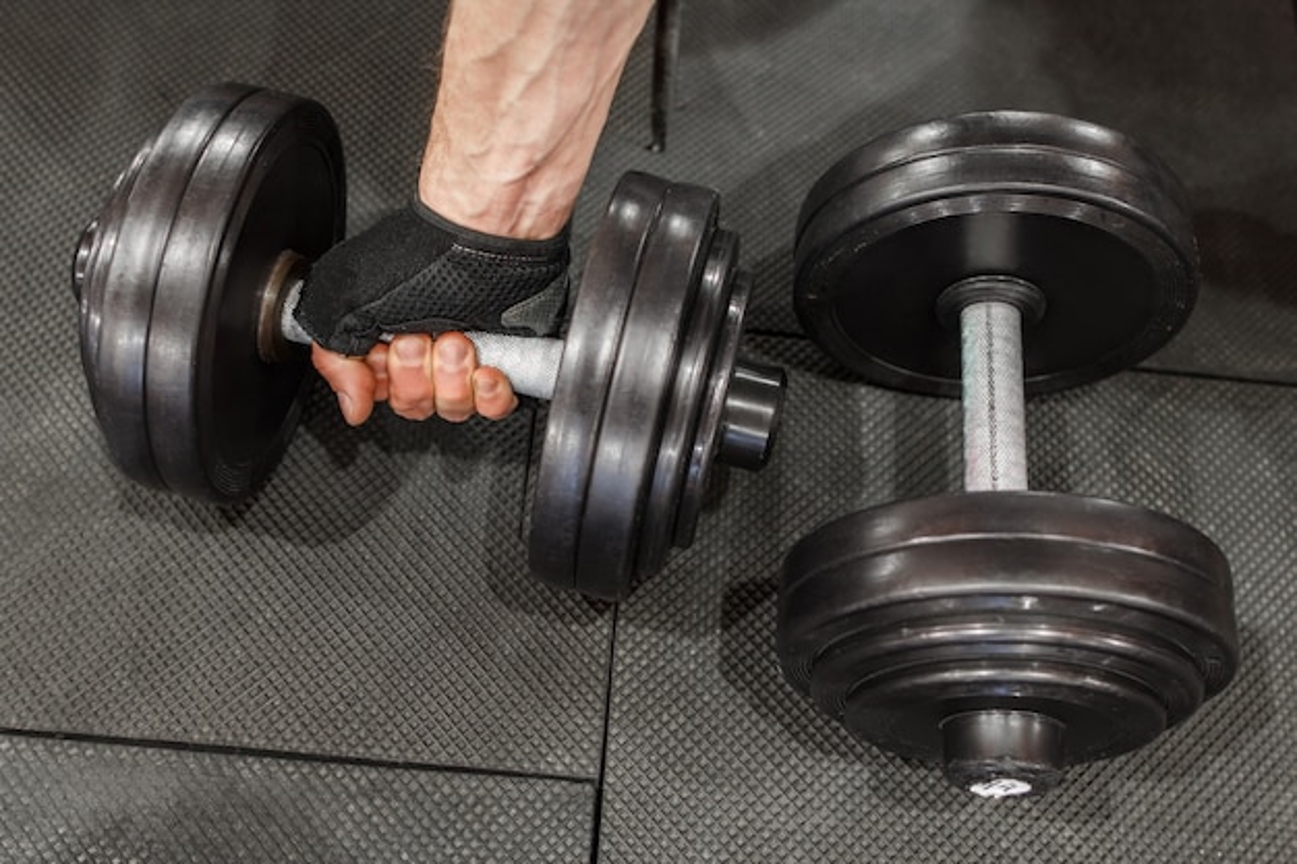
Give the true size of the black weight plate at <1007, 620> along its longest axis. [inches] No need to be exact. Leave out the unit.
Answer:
8
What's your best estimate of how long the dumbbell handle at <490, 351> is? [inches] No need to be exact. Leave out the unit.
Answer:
5
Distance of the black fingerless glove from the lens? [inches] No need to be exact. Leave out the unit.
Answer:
33
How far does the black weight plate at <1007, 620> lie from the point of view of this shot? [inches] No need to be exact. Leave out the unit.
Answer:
30
